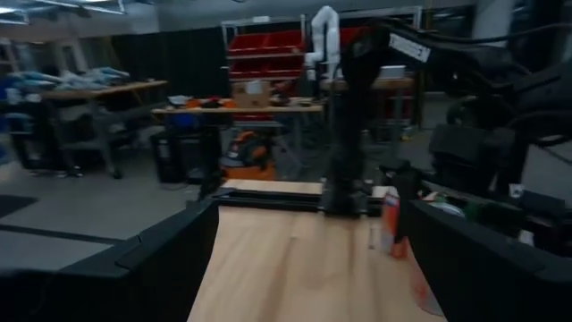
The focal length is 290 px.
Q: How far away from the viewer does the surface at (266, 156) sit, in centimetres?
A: That's 259.8 cm.
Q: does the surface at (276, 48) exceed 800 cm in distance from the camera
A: Nope.
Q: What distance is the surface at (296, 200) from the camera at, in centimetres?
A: Looks like 83.5 cm.
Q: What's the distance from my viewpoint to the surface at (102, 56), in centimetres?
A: About 494.7 cm from the camera.
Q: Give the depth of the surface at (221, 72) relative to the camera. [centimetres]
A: Roughly 477.6 cm.
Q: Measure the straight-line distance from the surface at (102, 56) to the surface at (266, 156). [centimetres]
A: The distance is about 421.5 cm.
